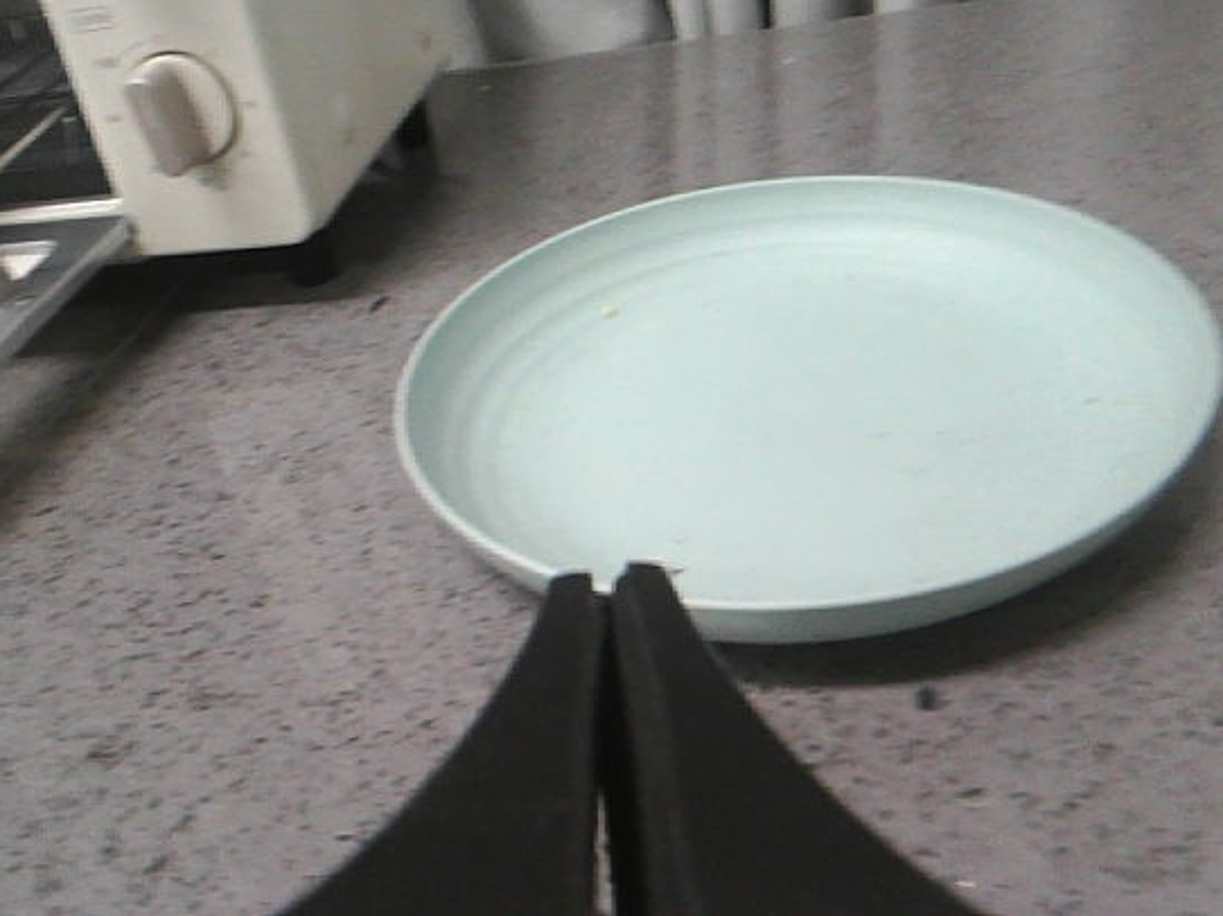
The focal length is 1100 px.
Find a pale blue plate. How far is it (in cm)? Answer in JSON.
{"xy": [865, 402], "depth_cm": 29.3}
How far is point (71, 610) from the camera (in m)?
0.27
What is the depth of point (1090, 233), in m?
0.31
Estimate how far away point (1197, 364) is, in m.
0.26
